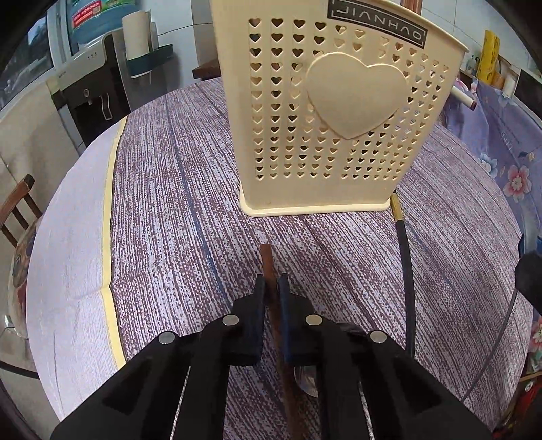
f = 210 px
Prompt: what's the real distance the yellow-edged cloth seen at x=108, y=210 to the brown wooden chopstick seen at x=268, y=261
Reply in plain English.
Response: Somewhere around 171 millimetres.

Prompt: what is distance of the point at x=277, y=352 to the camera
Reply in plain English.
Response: It's about 104 millimetres away.

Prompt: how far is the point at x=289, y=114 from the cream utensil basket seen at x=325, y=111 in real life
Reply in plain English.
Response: My estimate is 18 millimetres.

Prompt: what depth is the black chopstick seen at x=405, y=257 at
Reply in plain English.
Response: It's about 137 millimetres away.

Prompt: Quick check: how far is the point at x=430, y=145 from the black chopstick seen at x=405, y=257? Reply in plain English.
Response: It's about 244 millimetres.

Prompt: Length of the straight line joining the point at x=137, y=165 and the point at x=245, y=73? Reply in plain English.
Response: Straight line: 199 millimetres.

